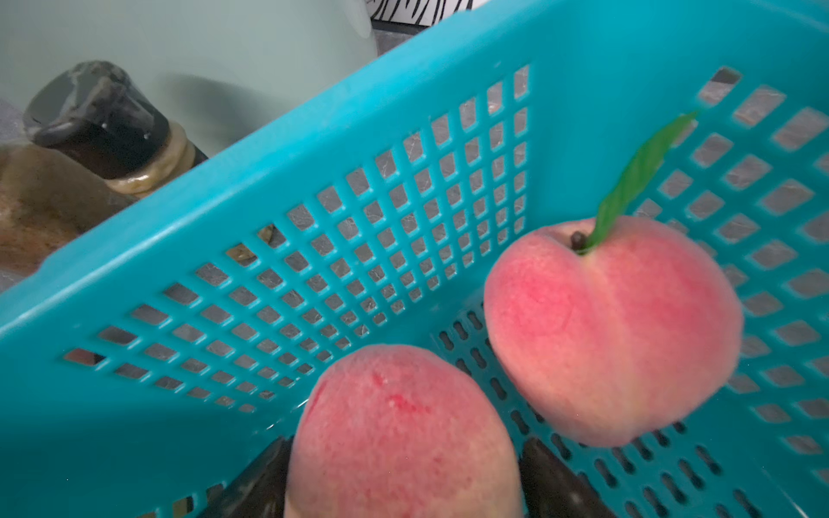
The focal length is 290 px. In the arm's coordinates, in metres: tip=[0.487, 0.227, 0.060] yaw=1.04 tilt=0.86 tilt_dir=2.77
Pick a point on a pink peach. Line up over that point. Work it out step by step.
Pink peach: at (400, 431)
Spot straight below the gripper: (407, 422)
Offset right in the image: about 0.003 m
Offset up in the image: about 0.002 m
Image right, in the arm's axes = (cos(yaw), sin(yaw)) = (cos(1.04), sin(1.04)) = (0.506, 0.862)
Image up, in the arm's axes = (-sin(yaw), cos(yaw)) = (-0.862, 0.506)
Move = offset right * image right + offset up * image up = 0.003 * (0.506, 0.862) + 0.002 * (-0.862, 0.506) = (0.000, 0.004) m
Goal = tip + move = (0.487, 0.227) + (0.000, 0.004) = (0.487, 0.231) m
Distance to move = sqrt(0.000^2 + 0.004^2) = 0.004 m
Lined up to begin with (within 0.02 m)? 0.004 < 0.02, so yes
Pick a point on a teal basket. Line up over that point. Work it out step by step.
Teal basket: at (268, 178)
Spot straight below the gripper: (407, 422)
Offset right in the image: about -0.031 m
Offset up in the image: about 0.061 m
Image right, in the arm's axes = (cos(yaw), sin(yaw)) = (cos(1.04), sin(1.04)) = (0.506, 0.862)
Image up, in the arm's axes = (-sin(yaw), cos(yaw)) = (-0.862, 0.506)
Move = offset right * image right + offset up * image up = -0.031 * (0.506, 0.862) + 0.061 * (-0.862, 0.506) = (-0.068, 0.004) m
Goal = tip + move = (0.487, 0.227) + (-0.068, 0.004) = (0.419, 0.231) m
Distance to move = sqrt((-0.068)^2 + 0.004^2) = 0.068 m
Lined up to begin with (within 0.02 m)? 0.068 >= 0.02, so no
